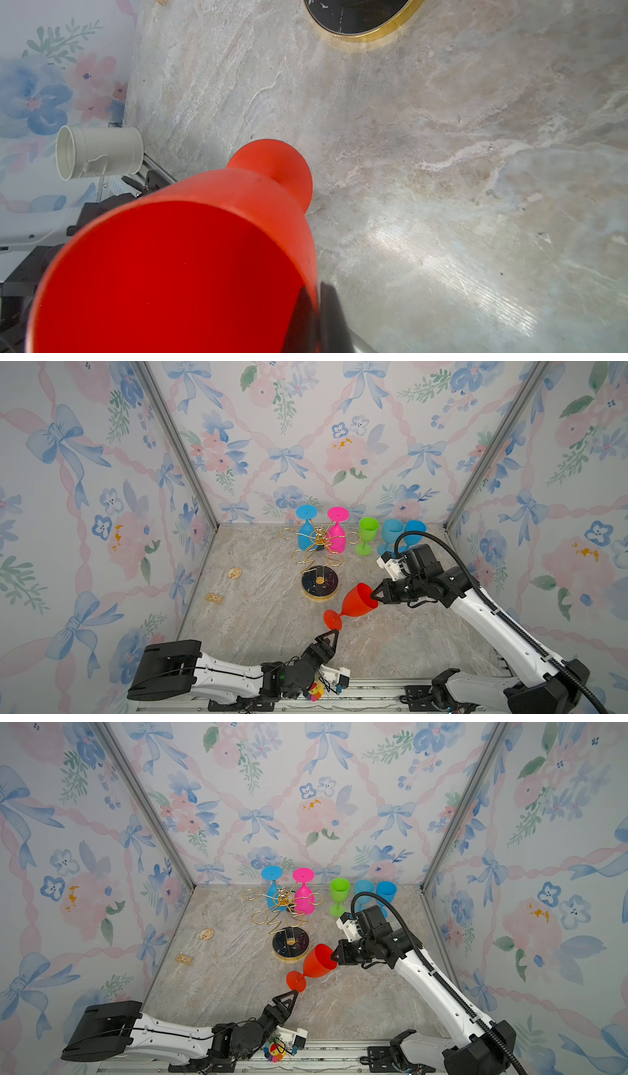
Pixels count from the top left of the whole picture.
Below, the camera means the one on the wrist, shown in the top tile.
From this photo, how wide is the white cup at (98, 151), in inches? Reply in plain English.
The estimated width of the white cup at (98, 151) is 3.4 inches.
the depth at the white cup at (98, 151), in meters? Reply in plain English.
In this image, the depth of the white cup at (98, 151) is roughly 0.524 meters.
